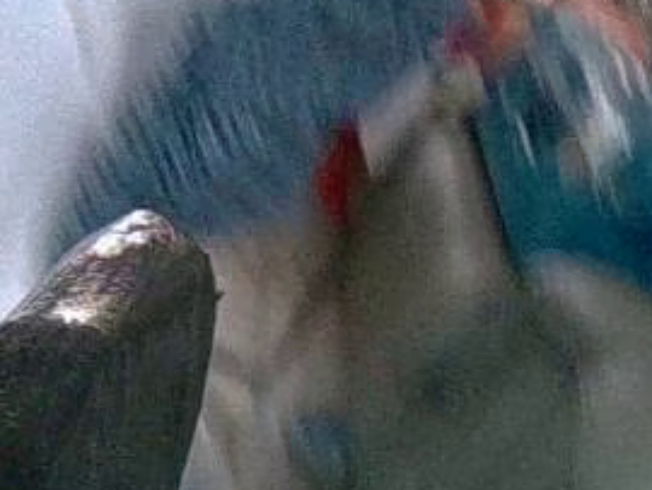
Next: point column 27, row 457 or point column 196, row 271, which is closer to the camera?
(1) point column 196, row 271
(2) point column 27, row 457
2
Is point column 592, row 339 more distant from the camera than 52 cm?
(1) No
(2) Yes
2
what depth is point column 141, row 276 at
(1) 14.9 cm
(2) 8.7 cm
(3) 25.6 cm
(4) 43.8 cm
2
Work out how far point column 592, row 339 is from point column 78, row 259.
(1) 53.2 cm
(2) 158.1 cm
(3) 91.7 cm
3
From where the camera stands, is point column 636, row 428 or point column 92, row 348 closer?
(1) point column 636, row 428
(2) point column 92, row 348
2
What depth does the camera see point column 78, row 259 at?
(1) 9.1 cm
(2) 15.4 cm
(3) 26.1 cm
1
